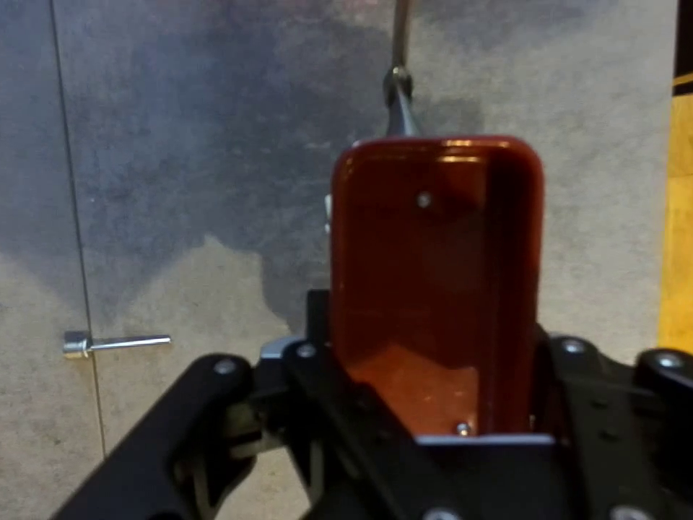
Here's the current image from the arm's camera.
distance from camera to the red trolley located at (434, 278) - 154 mm
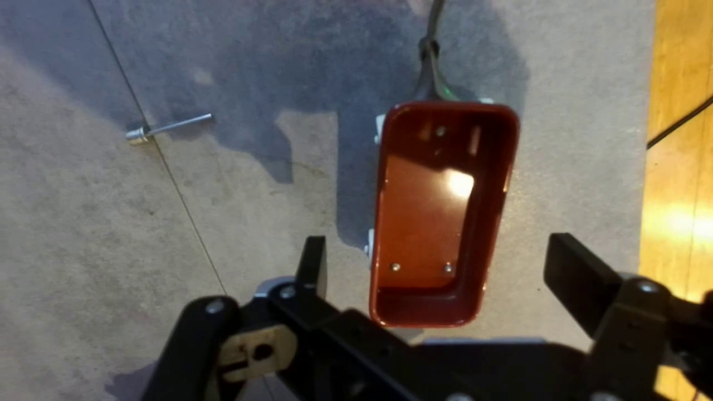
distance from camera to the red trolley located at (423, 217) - 172 mm
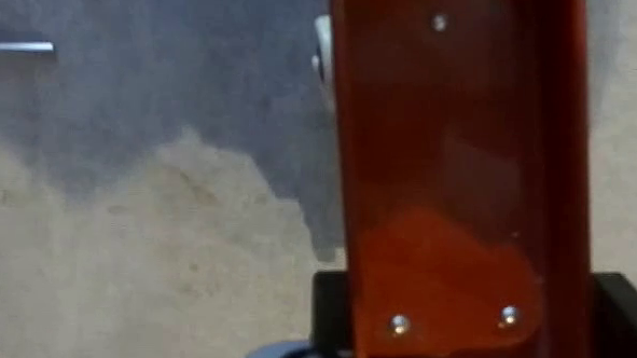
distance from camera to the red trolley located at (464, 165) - 163 mm
